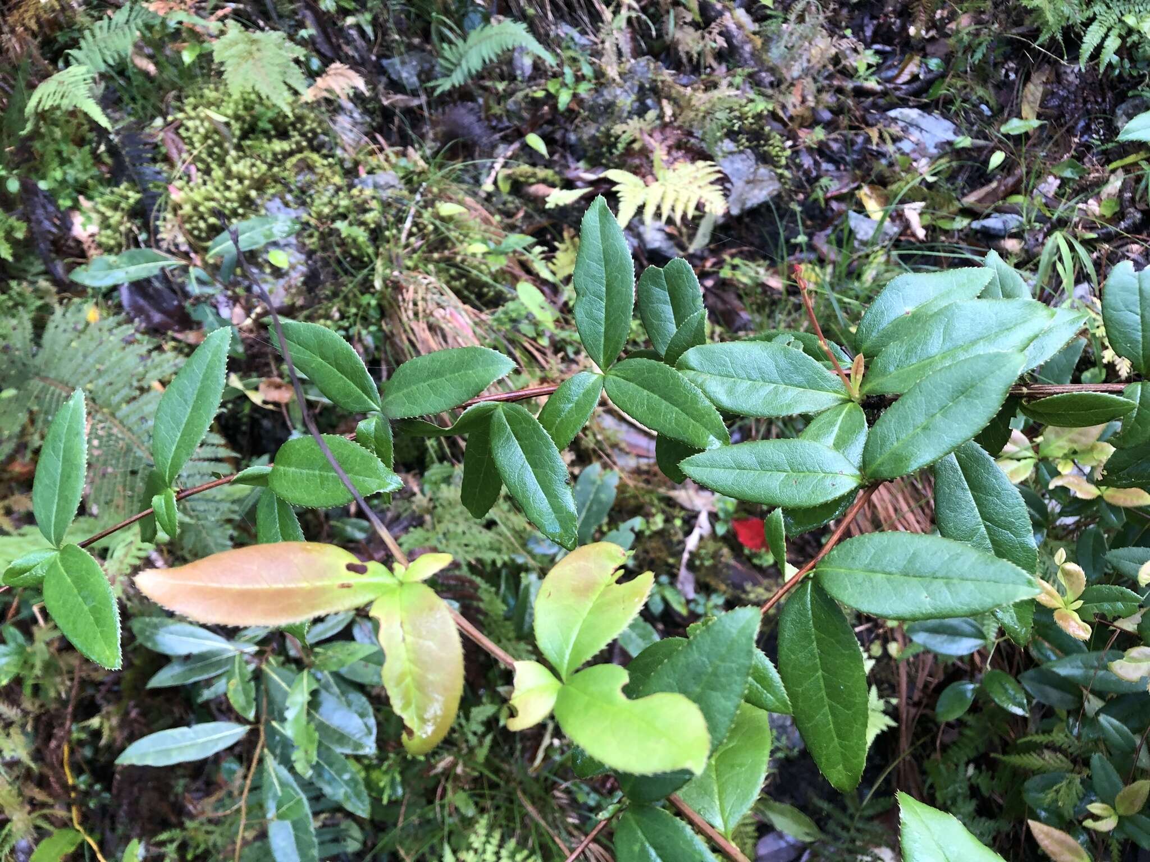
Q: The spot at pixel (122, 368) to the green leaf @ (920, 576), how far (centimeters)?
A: 61.7 centimeters
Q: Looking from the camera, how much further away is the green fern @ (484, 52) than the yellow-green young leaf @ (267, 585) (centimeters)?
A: 59.4 centimeters
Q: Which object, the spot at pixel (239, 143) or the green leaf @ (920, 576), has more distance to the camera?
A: the spot at pixel (239, 143)
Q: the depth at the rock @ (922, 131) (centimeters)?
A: 85.3 centimeters
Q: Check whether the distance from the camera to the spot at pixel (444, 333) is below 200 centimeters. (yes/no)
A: yes
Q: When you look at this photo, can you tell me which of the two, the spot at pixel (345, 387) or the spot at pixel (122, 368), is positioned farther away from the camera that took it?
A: the spot at pixel (122, 368)
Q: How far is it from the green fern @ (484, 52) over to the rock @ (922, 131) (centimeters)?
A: 49.9 centimeters
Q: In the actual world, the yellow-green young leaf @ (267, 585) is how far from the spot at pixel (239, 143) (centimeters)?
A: 66.9 centimeters
